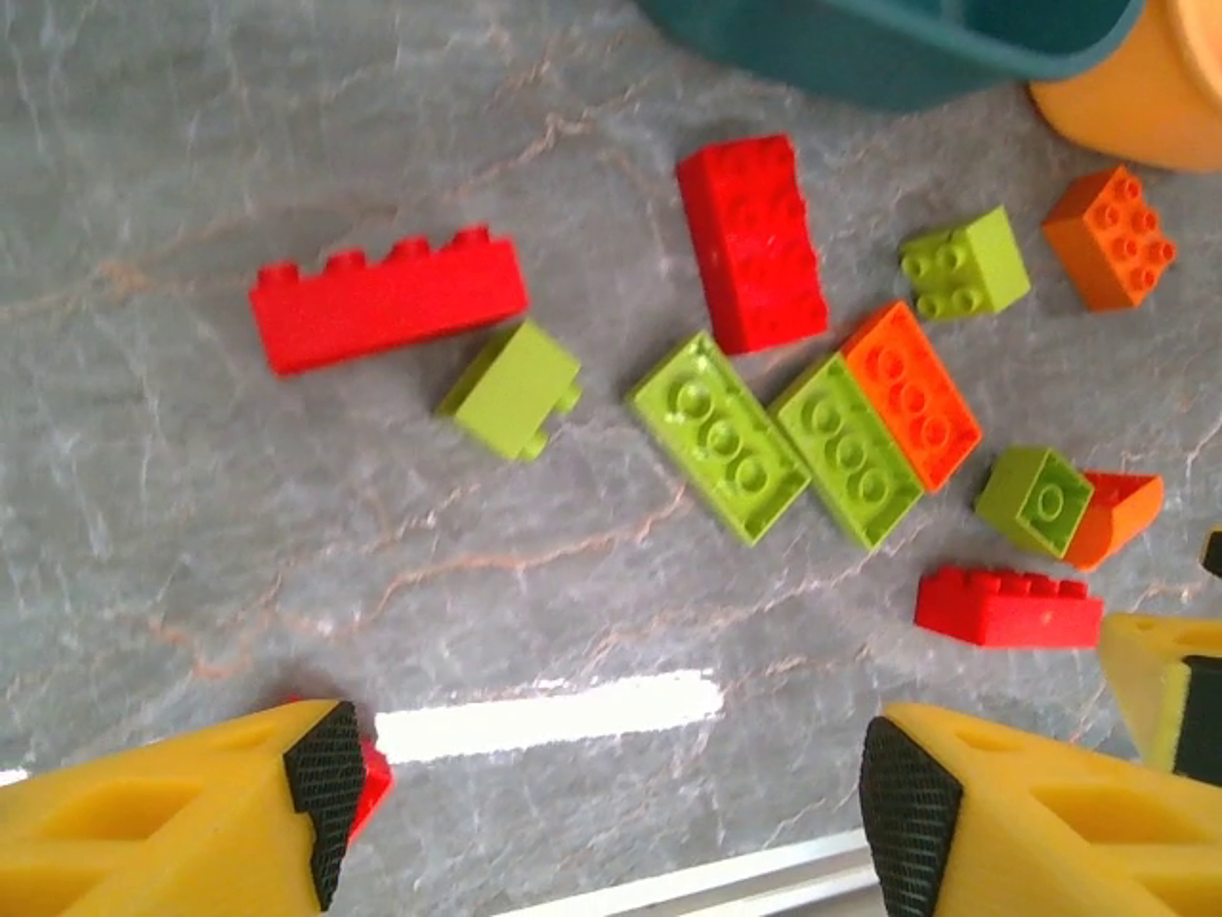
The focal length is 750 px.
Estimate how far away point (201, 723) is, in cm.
19.4
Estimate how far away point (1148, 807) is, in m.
0.067
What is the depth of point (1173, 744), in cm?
17.2
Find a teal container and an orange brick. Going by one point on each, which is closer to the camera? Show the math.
Teal container: at (892, 56), depth ≈ 20.4 cm
Orange brick: at (1110, 243), depth ≈ 29.4 cm
Comparison: 20.4 < 29.4
Answer: teal container
